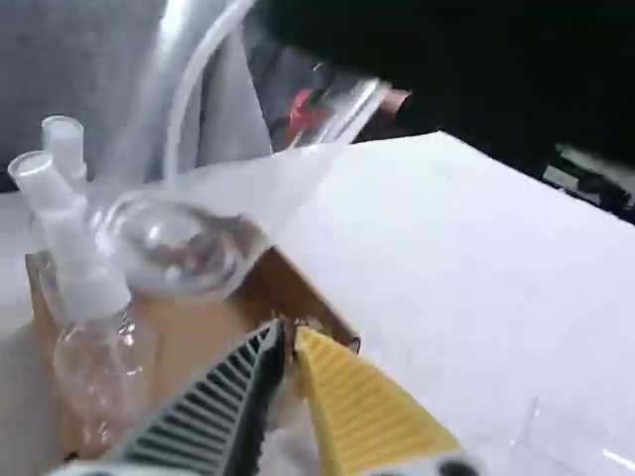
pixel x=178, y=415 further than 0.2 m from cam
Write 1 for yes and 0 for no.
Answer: 0
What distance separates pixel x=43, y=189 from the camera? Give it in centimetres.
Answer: 18.2 cm.
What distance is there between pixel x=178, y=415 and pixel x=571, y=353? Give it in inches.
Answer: 13.4 in.
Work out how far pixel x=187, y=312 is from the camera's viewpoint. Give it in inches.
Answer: 13.4 in.
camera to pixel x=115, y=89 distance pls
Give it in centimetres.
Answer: 41.2 cm.
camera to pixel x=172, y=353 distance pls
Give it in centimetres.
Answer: 30.7 cm.
